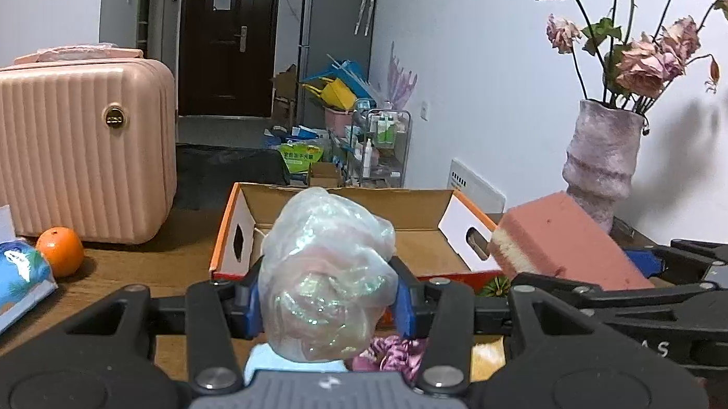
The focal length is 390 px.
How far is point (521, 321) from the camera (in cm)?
7.7
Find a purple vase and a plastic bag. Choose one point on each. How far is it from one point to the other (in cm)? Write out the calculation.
Purple vase: at (603, 149), depth: about 50.5 cm
Plastic bag: at (326, 278), depth: about 11.2 cm
Offset in the image plane: about 43.6 cm
Depth offset = 50.5 - 11.2 = 39.3 cm
Distance = sqrt(offset in the image plane^2 + depth offset^2) = sqrt(43.6^2 + 39.3^2) = 58.7 cm
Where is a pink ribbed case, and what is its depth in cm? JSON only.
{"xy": [72, 144], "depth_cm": 38.8}
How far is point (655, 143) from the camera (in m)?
0.588
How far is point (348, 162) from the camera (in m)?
2.385
